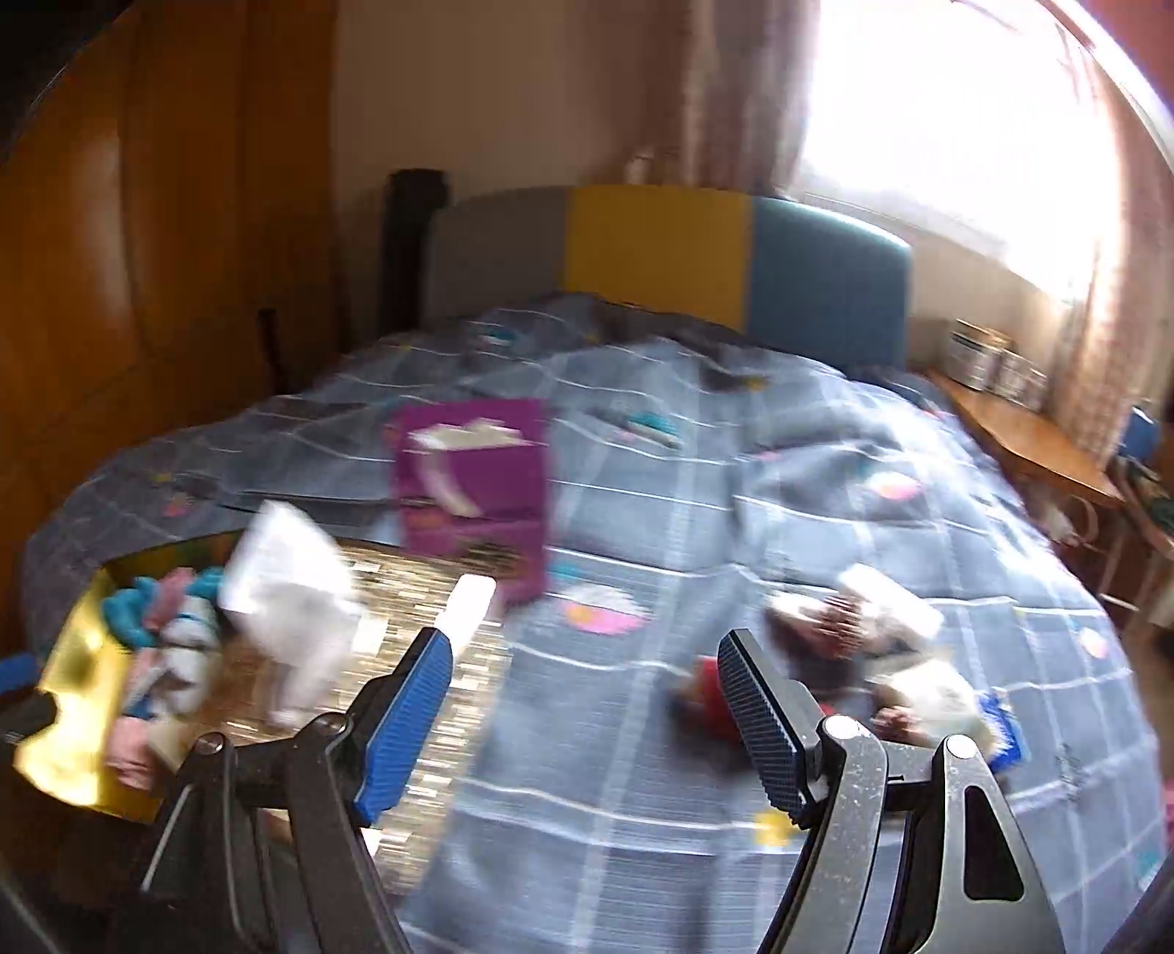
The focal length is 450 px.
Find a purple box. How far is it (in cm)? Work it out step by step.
Pixel: (495, 488)
Edge pixels: (399, 508), (546, 498)
Size in the image = √((546 − 399)² + (508 − 498)²) = 147 px
True size ≈ 9.3 cm
Depth = focal length × true size / size in the image = 450 × 9.3 / 147 = 28.5 cm
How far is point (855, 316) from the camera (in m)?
0.739
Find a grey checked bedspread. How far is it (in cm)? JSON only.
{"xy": [601, 829], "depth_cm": 20.6}
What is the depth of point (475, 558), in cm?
30.3
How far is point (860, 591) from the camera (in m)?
0.318
